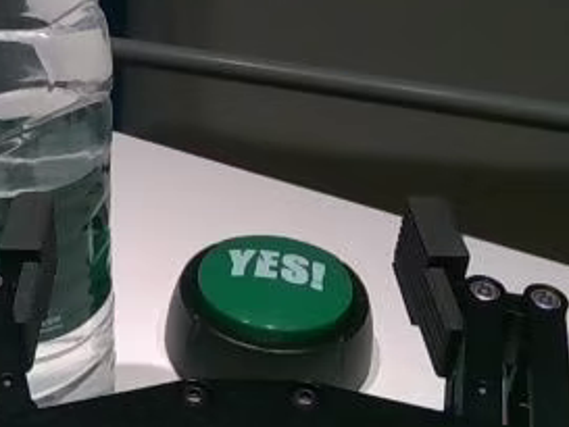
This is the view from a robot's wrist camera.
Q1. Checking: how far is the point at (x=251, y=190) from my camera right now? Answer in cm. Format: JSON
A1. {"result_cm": 42.0}

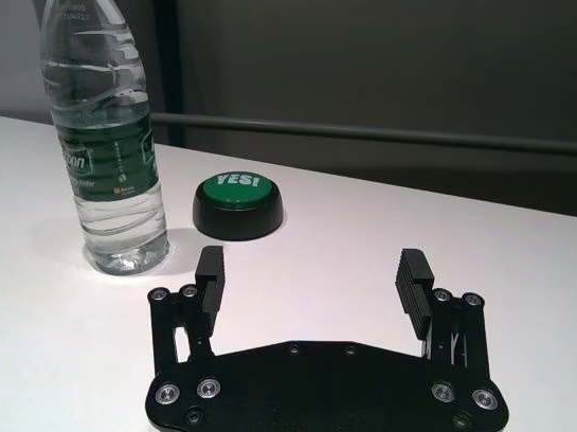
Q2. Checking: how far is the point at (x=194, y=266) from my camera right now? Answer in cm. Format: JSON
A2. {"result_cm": 34.5}

